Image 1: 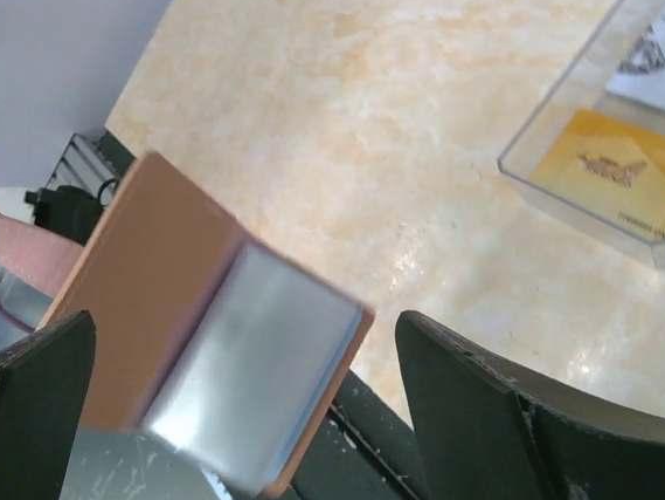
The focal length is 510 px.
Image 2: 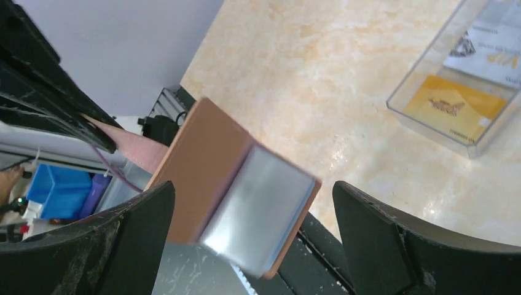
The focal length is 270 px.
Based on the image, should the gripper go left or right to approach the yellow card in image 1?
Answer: right
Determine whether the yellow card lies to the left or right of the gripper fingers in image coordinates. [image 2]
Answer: right
